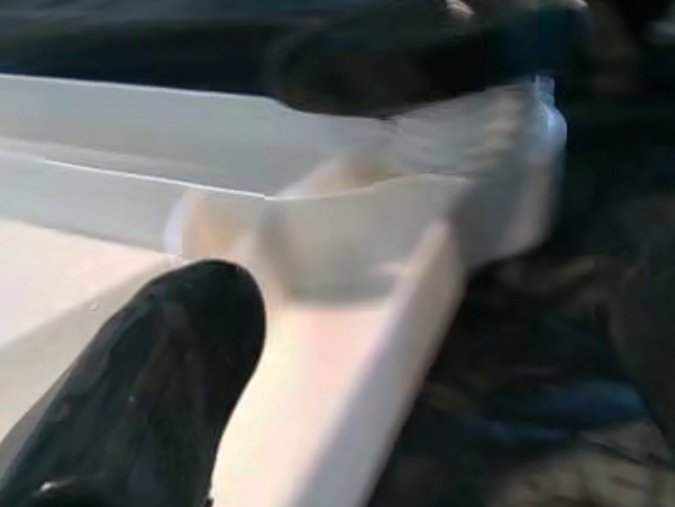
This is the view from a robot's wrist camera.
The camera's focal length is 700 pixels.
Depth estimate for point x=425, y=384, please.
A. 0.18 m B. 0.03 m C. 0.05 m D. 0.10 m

A

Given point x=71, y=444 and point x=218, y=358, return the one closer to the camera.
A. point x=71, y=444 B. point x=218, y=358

A

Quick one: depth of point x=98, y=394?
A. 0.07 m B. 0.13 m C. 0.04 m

A

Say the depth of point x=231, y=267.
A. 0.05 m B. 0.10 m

B

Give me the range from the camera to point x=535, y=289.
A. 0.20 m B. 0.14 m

A

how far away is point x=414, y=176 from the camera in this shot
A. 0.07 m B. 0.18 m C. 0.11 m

B

